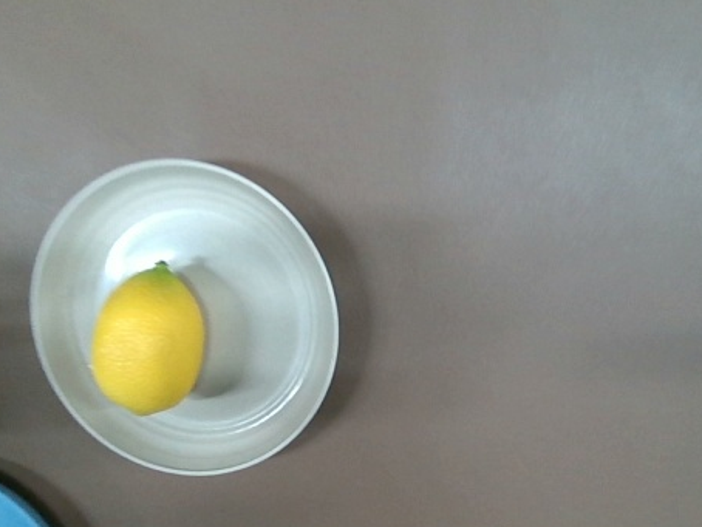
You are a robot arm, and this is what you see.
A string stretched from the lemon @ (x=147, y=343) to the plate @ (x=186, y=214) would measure 90 millimeters.
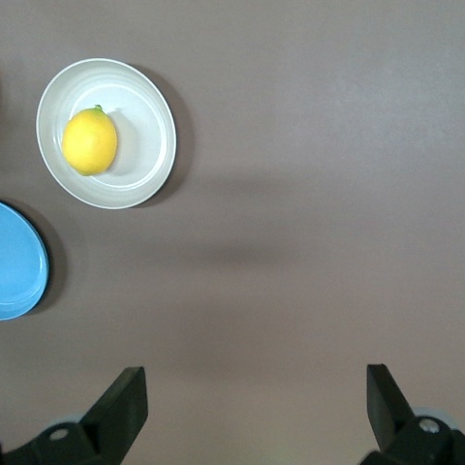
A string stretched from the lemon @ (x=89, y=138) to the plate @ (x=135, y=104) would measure 82 millimeters.
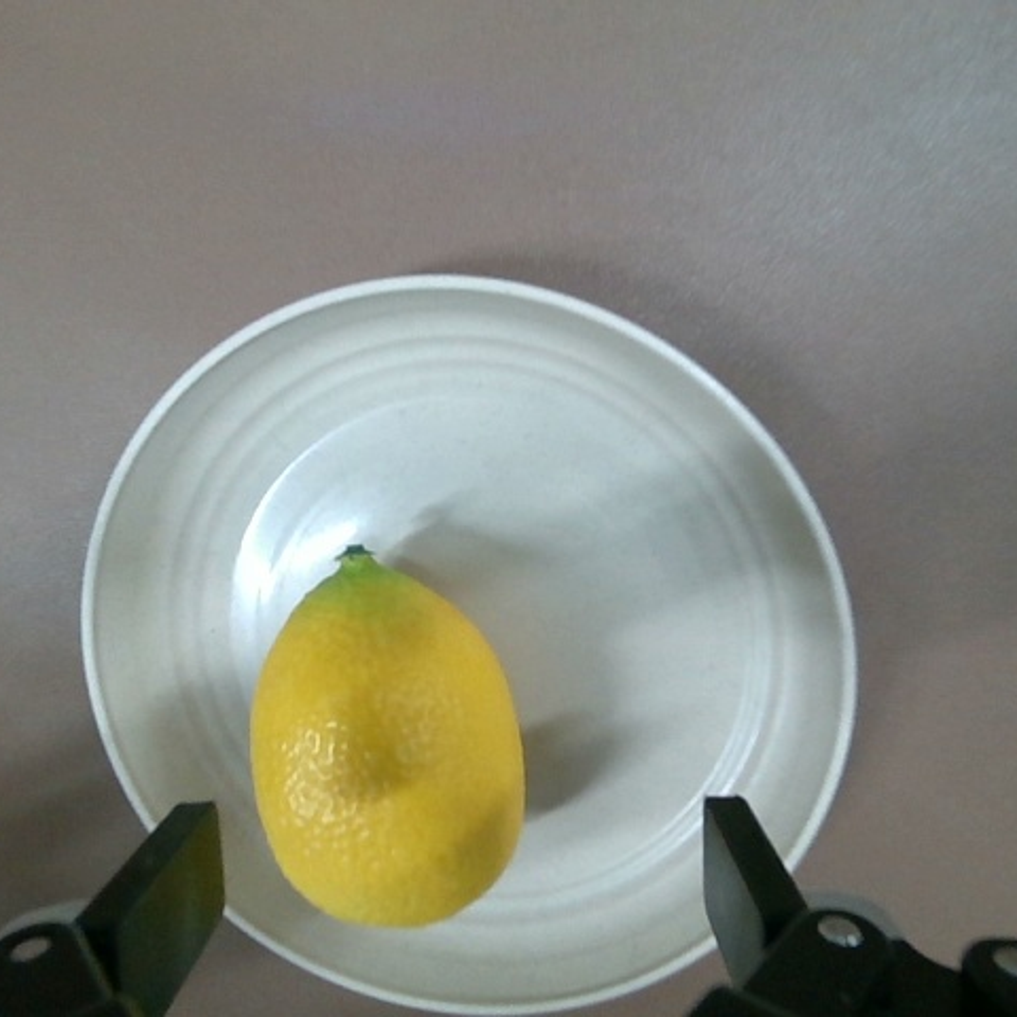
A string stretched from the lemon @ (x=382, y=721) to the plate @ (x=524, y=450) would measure 79 millimeters.
